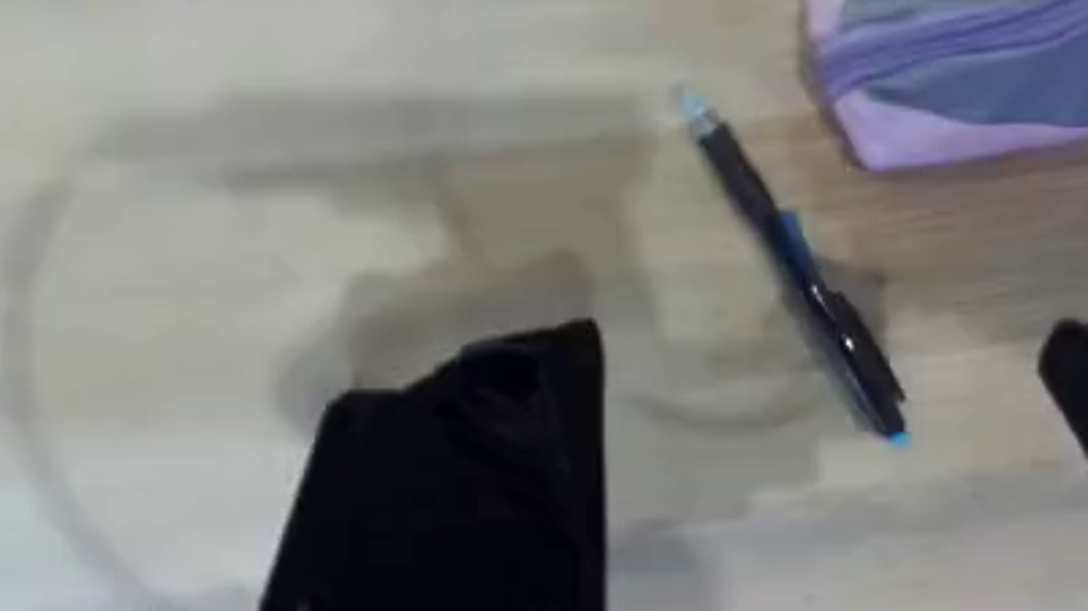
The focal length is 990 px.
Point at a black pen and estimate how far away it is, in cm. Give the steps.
Location: (839, 327)
Edge pixels: (694, 93), (904, 435)
Size in the image = sqrt((904 - 694)^2 + (435 - 93)^2) = 401 px
Real size: about 14.2 cm
Depth = focal length * real size / size in the image = 990 * 14.2 / 401 = 35.1 cm
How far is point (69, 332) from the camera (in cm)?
30.8
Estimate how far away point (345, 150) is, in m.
0.32
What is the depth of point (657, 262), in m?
0.34
